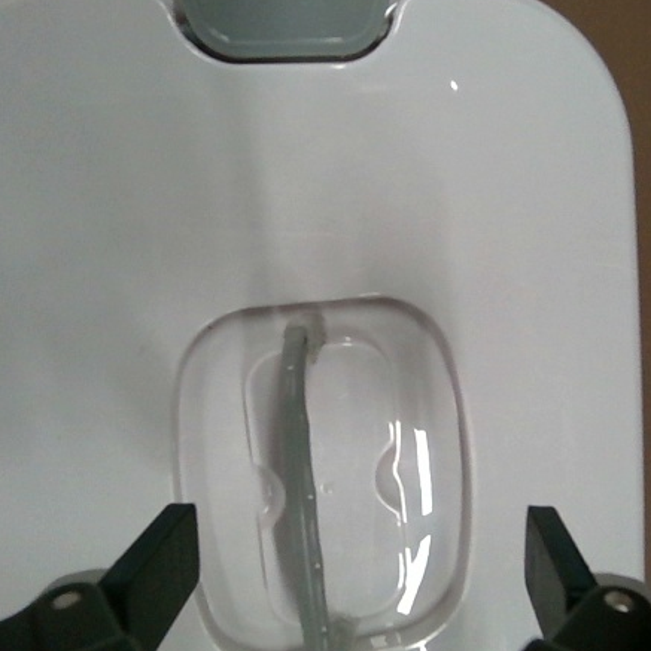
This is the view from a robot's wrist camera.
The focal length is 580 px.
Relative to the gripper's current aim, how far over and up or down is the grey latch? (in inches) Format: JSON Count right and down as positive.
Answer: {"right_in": -1, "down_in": -6}
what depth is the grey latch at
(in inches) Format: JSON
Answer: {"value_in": 7}
